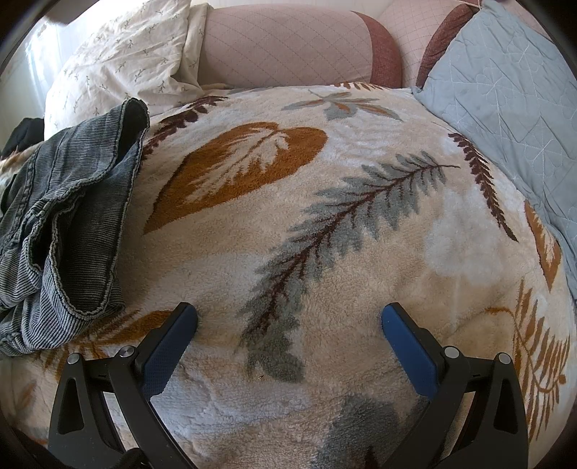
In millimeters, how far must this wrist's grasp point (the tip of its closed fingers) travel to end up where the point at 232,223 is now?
60

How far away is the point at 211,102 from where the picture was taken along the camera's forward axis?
25.9cm

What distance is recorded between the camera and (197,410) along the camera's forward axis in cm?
7.2

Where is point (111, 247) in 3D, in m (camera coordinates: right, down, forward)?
(-0.090, 0.003, 0.089)

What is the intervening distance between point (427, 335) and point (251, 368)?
7.7 cm

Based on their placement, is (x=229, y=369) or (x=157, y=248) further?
(x=157, y=248)

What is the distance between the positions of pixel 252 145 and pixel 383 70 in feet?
1.27

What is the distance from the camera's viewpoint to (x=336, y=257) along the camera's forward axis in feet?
0.40

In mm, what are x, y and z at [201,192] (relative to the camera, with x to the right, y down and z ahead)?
(-63, -37, 154)

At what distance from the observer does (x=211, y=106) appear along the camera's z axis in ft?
0.81

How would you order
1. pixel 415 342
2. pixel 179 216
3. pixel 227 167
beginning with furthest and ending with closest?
pixel 227 167 > pixel 179 216 > pixel 415 342

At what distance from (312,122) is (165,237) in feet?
0.61

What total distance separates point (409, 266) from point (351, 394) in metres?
0.08

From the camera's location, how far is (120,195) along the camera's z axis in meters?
0.10

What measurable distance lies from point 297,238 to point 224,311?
0.191ft

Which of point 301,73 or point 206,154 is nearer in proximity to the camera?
point 206,154

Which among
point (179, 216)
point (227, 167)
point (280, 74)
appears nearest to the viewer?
point (179, 216)

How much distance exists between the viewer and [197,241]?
129mm

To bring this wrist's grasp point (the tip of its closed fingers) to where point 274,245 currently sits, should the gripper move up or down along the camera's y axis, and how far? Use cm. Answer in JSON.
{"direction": "up", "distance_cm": 3.4}

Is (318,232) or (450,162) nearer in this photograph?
(318,232)

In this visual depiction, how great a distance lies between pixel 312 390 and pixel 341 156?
170 millimetres

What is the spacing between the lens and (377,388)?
0.259 feet

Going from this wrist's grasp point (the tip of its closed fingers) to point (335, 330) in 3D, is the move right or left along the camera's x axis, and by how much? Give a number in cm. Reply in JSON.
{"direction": "right", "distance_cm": 2.2}

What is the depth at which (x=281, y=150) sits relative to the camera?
180 mm

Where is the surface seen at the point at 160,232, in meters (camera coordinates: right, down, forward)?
(-0.085, -0.006, 0.133)

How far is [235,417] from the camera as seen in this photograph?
0.07 m

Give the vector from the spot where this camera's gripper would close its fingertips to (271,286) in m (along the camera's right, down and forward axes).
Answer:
(-0.009, -0.013, -0.018)
